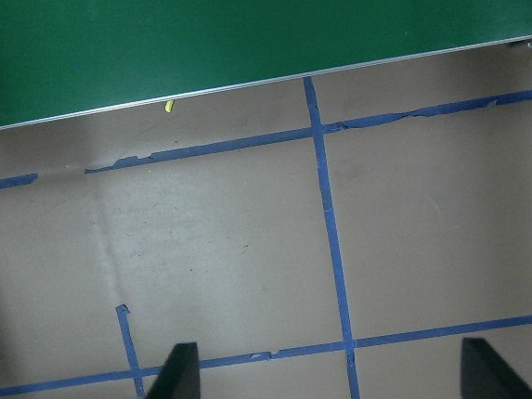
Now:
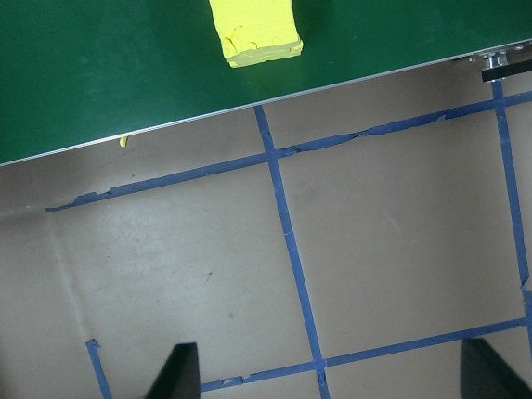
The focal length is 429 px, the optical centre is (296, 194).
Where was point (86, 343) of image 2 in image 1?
[116, 308]
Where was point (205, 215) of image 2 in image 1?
[246, 187]
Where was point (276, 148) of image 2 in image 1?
[322, 122]
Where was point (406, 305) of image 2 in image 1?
[441, 291]
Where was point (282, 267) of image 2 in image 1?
[319, 244]
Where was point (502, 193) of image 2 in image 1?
out of view
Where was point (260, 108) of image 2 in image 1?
[309, 80]
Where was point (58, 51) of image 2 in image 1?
[117, 6]
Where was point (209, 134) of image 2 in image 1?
[256, 104]
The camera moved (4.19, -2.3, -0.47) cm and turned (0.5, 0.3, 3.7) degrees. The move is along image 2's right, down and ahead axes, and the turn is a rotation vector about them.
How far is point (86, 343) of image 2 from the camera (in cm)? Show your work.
Match in image 1: (116, 308)
Lens distortion: small
Without the rotation = (116, 308) rotated by (-0.5, -0.3, -3.7) degrees = (121, 324)
Parallax in x = 121 - 86 = 35 px
Pixels from centre = 121 - 296 = -175 px
Depth = (focal length × move right - pixels from centre × move ahead) / parallax = (429 × 4.19 - (-175) × (-0.47)) / 35 = (1797.51 - 82.25) / 35 = 1715.26 / 35 = 49.0 cm
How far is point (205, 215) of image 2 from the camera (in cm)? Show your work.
Match in image 1: (246, 187)
Lens distortion: small
Without the rotation = (246, 187) rotated by (-0.5, -0.3, -3.7) degrees = (244, 194)
Parallax in x = 244 - 205 = 39 px
Pixels from centre = 244 - 296 = -52 px
Depth = (focal length × move right - pixels from centre × move ahead) / parallax = (429 × 4.19 - (-52) × (-0.47)) / 39 = (1797.51 - 24.44) / 39 = 1773.07 / 39 = 45.5 cm
